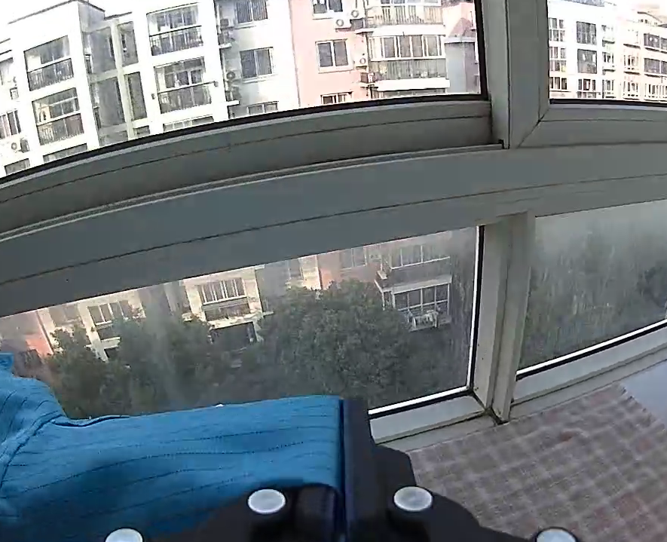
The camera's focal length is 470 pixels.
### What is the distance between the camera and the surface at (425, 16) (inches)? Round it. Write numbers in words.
twenty inches

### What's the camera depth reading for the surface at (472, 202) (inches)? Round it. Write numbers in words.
twenty-one inches

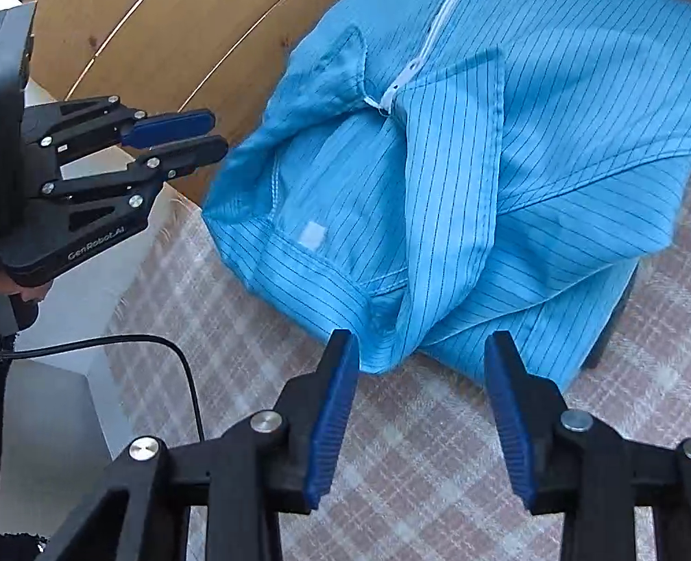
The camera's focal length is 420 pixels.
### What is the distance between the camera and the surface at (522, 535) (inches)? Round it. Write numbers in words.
seven inches

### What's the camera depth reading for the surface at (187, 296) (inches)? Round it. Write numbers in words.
fifteen inches

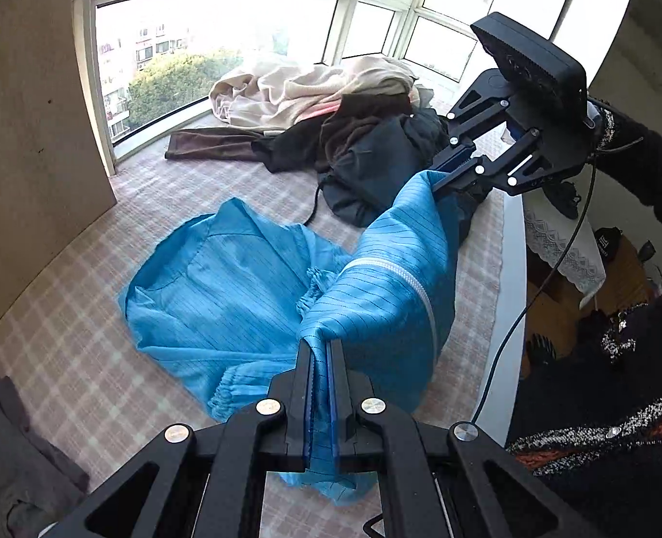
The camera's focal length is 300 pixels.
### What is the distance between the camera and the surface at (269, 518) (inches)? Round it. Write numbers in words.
nine inches

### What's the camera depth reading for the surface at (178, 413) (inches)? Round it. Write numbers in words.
ten inches

